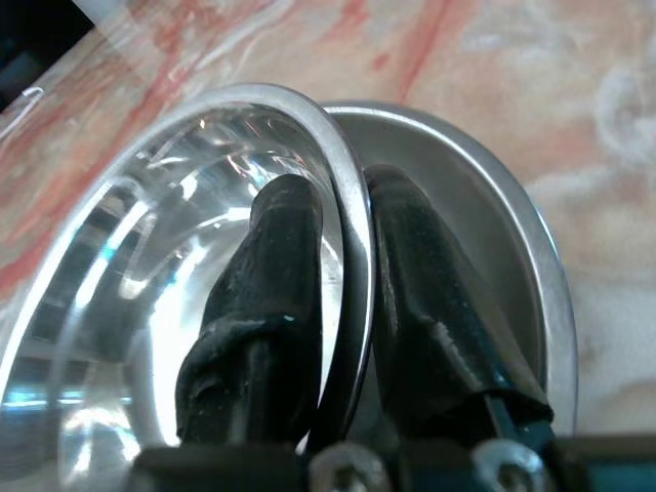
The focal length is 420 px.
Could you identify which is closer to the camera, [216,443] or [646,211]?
[216,443]

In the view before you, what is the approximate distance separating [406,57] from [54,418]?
0.216m

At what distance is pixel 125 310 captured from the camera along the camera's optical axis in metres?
0.162

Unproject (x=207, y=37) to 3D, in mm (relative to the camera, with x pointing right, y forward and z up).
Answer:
(-117, 408, 198)

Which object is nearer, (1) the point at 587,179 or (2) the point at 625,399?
(2) the point at 625,399

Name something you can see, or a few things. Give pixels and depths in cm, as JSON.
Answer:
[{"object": "plate", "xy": [482, 196], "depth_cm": 12.1}]

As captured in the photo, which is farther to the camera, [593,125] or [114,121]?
[114,121]

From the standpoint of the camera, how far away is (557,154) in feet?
0.436

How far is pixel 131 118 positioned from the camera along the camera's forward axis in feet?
1.202

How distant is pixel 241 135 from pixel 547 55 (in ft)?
0.417

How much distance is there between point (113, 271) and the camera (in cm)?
16.3

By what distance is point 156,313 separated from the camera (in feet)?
0.534

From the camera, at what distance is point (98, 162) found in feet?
1.107

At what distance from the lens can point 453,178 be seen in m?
0.129

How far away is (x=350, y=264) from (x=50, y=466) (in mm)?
130

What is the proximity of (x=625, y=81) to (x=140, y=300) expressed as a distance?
0.638 feet

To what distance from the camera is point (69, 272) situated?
158 millimetres

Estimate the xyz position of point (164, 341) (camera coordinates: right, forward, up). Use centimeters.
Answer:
(-6.2, 15.9, -4.0)
